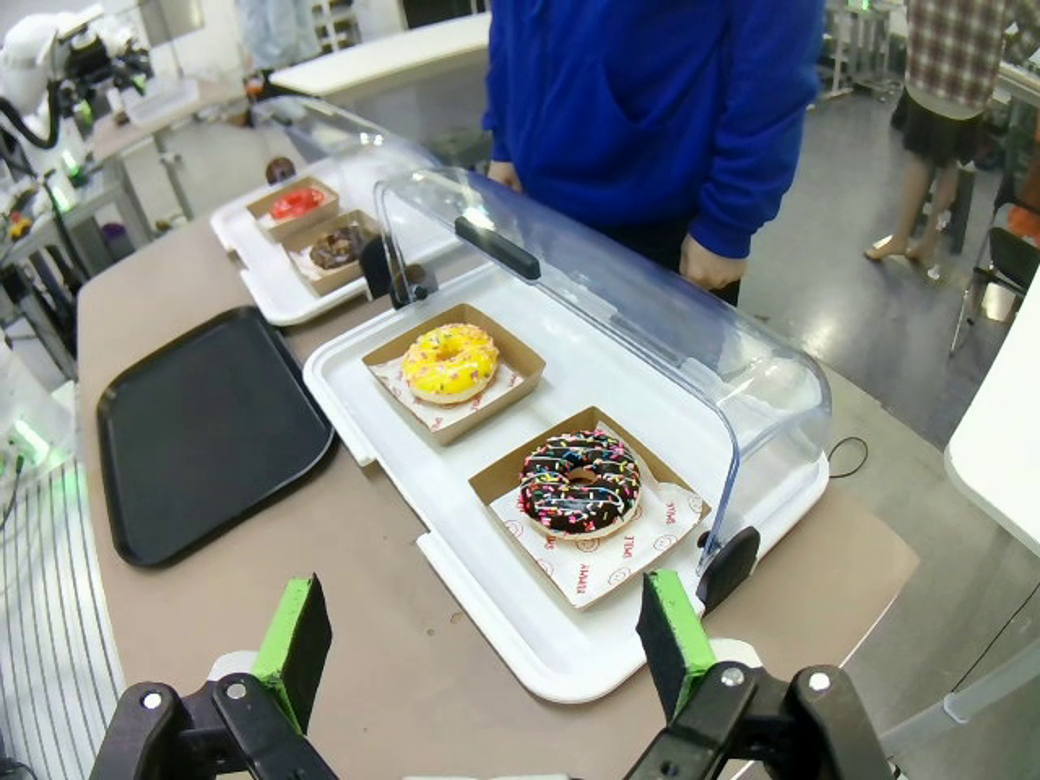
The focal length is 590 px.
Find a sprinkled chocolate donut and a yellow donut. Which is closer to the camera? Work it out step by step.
Sprinkled chocolate donut: pixel (579, 480), depth ≈ 44.1 cm
Yellow donut: pixel (452, 361), depth ≈ 55.5 cm
Compare the depths: 44.1 < 55.5
Closer to the camera: sprinkled chocolate donut
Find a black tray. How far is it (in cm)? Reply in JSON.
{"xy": [212, 426], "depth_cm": 58.2}
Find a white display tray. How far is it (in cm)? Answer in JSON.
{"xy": [569, 654], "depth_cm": 38.4}
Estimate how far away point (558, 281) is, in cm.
36.5
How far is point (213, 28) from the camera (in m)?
3.451
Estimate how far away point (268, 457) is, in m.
0.541
